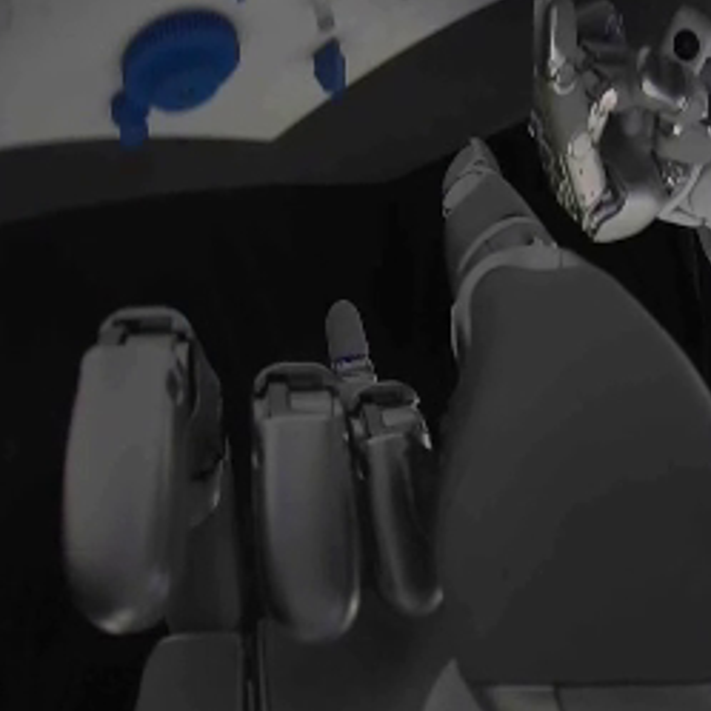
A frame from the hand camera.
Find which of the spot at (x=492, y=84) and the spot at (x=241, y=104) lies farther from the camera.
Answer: Farther: the spot at (x=492, y=84)
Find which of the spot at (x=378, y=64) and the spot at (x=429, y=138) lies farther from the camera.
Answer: Farther: the spot at (x=429, y=138)
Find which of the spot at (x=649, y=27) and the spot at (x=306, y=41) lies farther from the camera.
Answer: Farther: the spot at (x=649, y=27)
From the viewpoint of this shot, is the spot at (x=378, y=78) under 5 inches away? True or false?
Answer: False.
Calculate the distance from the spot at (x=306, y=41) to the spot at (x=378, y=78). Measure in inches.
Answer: Around 4.4 inches, point to point.
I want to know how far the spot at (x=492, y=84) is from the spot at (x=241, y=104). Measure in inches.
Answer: My estimate is 11.4 inches.
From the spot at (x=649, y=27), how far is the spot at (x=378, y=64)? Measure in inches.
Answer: It's about 12.1 inches.
